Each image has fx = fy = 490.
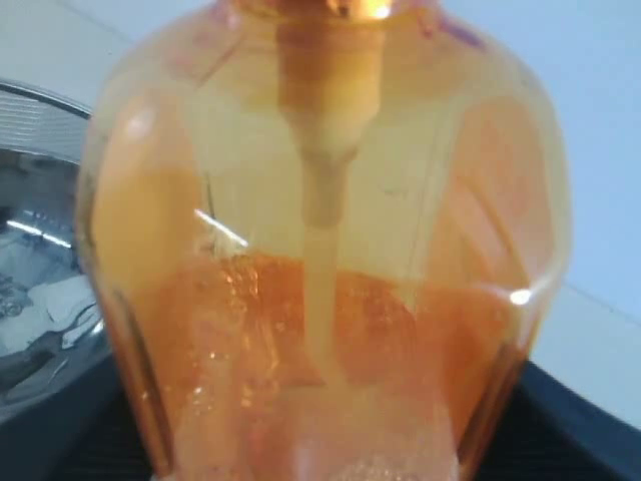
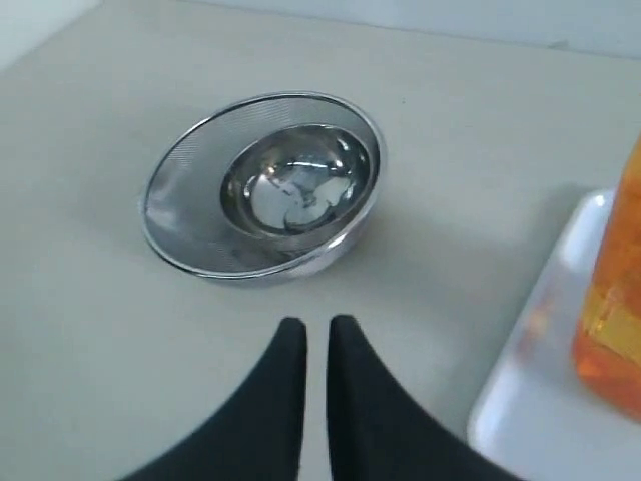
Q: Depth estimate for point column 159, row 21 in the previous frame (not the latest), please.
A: Roughly 50.1 cm
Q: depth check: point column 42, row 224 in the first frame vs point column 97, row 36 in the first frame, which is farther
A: Point column 97, row 36 in the first frame
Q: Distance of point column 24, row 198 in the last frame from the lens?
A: Roughly 59.8 cm
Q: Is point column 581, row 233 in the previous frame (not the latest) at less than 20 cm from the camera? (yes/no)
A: No
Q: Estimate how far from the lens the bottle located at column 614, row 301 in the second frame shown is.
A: Roughly 25.3 cm
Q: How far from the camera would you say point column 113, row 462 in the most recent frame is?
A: Roughly 36.4 cm
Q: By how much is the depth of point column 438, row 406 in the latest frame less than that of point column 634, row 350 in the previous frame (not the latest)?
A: 8.8 cm
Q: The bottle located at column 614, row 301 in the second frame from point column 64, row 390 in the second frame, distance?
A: Roughly 40.7 cm
